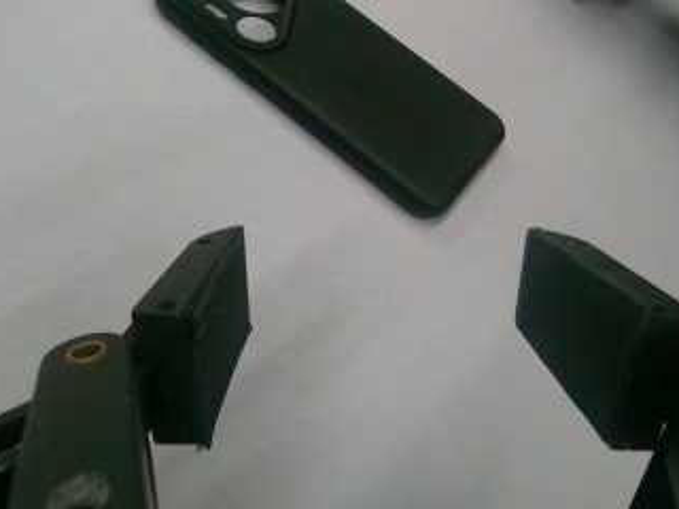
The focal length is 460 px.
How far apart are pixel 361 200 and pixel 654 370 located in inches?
5.12

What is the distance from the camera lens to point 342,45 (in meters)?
0.215

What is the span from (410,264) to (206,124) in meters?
0.099

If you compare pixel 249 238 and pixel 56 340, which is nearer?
pixel 56 340

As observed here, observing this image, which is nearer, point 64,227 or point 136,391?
point 136,391

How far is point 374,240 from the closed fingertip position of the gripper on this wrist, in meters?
0.071

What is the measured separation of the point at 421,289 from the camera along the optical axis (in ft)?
0.583

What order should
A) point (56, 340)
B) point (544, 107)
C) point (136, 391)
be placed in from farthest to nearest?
point (544, 107) → point (56, 340) → point (136, 391)

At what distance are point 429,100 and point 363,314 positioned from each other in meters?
0.110

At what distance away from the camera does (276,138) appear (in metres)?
0.192

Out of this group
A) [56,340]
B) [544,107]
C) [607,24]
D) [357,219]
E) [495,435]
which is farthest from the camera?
[607,24]

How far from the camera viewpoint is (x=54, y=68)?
0.177 metres

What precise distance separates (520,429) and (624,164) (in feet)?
0.557

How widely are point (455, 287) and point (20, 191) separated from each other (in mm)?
159

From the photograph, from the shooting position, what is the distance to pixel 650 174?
0.831ft

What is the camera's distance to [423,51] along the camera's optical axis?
248 millimetres

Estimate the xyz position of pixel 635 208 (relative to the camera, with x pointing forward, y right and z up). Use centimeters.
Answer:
(23.6, 15.2, 2.4)

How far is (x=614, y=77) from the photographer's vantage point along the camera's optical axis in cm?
28.9

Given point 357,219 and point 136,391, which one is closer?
point 136,391

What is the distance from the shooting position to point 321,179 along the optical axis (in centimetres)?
18.9

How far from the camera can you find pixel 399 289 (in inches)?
6.89

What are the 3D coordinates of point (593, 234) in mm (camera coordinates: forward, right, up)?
(219, 121, 10)

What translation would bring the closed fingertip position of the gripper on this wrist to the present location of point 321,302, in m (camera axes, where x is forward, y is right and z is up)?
(0.052, -0.016, -0.015)

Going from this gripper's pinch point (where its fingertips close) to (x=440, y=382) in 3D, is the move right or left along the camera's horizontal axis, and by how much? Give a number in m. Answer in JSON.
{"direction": "right", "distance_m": 0.026}

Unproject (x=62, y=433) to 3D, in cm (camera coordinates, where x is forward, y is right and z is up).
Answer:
(5.3, -3.2, -2.1)

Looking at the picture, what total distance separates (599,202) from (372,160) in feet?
0.411

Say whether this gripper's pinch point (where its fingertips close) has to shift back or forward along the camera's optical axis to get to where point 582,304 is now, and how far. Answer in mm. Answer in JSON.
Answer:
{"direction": "back", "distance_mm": 26}
